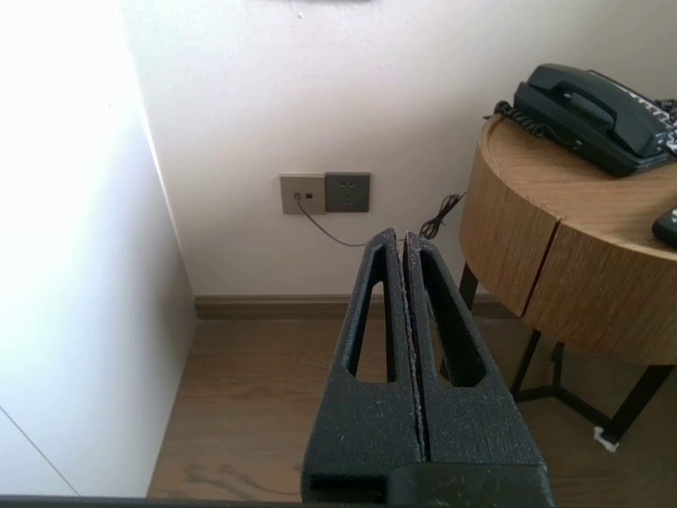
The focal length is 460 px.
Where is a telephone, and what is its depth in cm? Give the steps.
Position in the image: (627, 131)
Opposite edges: (589, 160), (617, 83)
Size in the image = √((617 - 589)² + (160 - 83)²) = 82 px
Physical size ≈ 10.4 cm
Depth = focal length · physical size / size in the image = 460 · 10.4 / 82 = 58.3 cm
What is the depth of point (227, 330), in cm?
113.1
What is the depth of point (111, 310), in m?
0.711
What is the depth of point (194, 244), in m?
1.009
